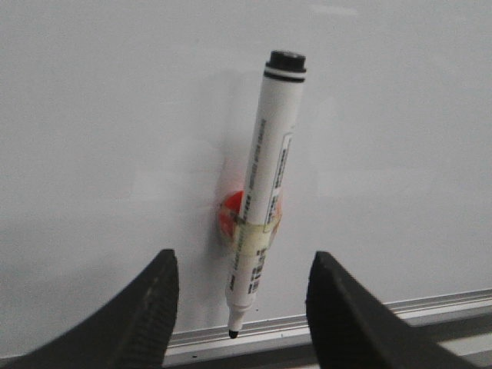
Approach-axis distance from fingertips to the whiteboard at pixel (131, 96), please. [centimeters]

5.6 centimetres

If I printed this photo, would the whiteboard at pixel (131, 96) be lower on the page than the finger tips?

no

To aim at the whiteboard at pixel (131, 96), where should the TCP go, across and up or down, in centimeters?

left: 4.5 centimetres, up: 4.6 centimetres

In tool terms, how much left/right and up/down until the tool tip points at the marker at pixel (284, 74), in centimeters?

right: 1.4 centimetres, up: 5.6 centimetres

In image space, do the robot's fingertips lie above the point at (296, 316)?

yes

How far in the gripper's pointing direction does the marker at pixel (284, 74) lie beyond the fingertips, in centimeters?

3.9 centimetres

